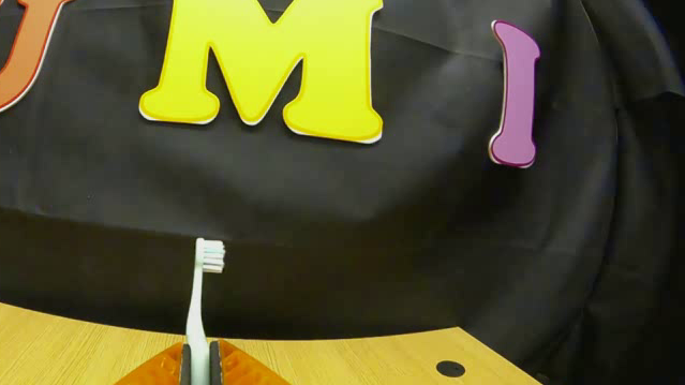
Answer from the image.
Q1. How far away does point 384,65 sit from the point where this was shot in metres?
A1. 0.509

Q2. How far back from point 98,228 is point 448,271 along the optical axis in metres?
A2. 0.241

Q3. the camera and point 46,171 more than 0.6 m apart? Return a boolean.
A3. false

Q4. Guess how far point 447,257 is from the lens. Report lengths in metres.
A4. 0.585

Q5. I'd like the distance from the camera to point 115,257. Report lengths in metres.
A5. 0.366

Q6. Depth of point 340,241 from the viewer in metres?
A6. 0.487

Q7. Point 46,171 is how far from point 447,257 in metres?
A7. 0.646

